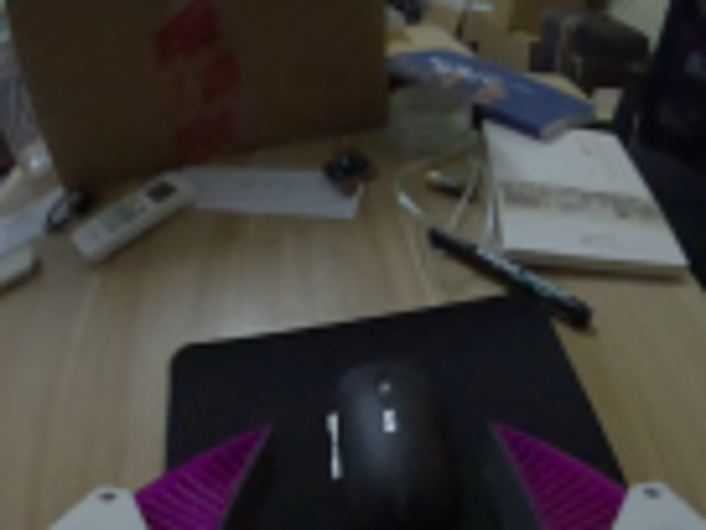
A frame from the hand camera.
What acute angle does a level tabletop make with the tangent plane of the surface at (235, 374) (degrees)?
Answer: Around 3 deg.
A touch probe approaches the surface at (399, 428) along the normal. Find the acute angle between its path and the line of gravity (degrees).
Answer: Around 3 deg.
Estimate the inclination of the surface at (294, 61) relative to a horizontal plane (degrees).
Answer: Around 89 deg.
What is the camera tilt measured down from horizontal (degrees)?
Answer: Around 43 deg.
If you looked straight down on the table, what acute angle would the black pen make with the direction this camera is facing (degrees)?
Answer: Around 43 deg.
